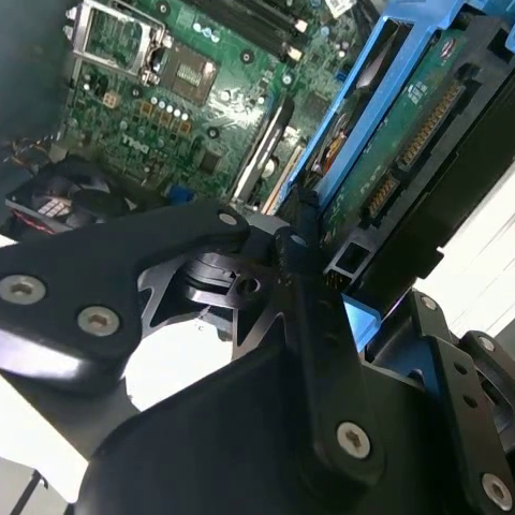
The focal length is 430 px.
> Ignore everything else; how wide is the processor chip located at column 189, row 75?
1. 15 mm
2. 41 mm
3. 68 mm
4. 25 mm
2.
